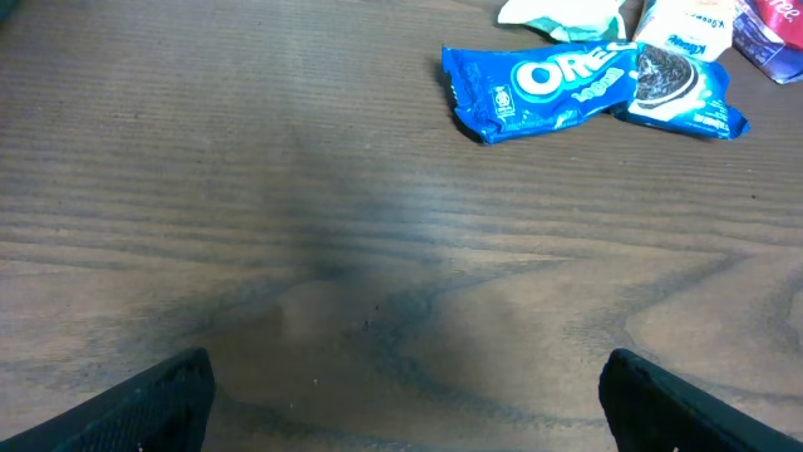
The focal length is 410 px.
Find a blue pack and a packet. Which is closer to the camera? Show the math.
Blue pack: pixel (533, 92), depth ≈ 21.7 cm
Packet: pixel (579, 20), depth ≈ 25.3 cm
Depths: 21.7 < 25.3
Answer: blue pack
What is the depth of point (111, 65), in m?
0.21
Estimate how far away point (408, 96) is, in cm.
23.2
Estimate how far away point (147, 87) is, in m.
0.20
